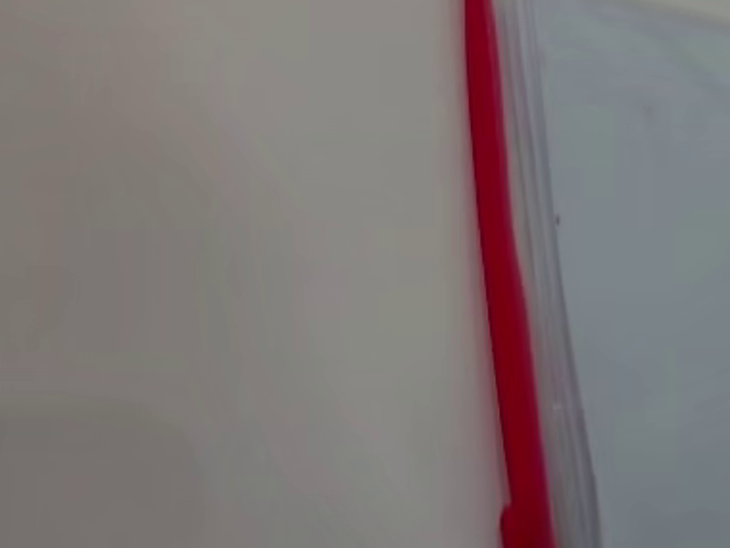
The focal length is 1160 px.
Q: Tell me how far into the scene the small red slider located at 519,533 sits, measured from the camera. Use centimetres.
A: Maybe 24.7 cm.
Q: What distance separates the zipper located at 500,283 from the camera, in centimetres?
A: Estimated at 29.4 cm.
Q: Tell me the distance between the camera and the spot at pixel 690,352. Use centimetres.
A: Its depth is about 29.5 cm.
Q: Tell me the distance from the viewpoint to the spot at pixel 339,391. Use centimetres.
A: It's 26.2 cm away.
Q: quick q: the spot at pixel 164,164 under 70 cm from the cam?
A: Yes
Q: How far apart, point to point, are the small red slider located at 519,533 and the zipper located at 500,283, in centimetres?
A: About 7.1 cm, straight-line.
